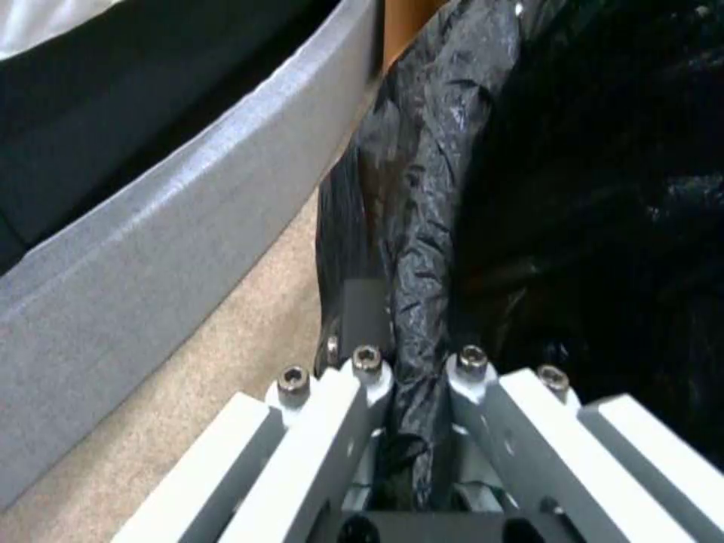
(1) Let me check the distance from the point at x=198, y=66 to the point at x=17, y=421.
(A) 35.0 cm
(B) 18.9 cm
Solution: A
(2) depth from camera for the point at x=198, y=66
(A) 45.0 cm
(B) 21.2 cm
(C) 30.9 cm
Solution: A
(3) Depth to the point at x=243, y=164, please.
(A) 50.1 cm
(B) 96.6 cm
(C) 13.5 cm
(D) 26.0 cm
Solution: A
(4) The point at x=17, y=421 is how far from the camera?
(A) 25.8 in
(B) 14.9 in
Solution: B
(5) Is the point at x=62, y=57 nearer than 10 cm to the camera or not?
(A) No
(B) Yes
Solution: A
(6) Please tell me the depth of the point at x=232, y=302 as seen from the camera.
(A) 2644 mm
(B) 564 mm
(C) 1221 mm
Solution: B
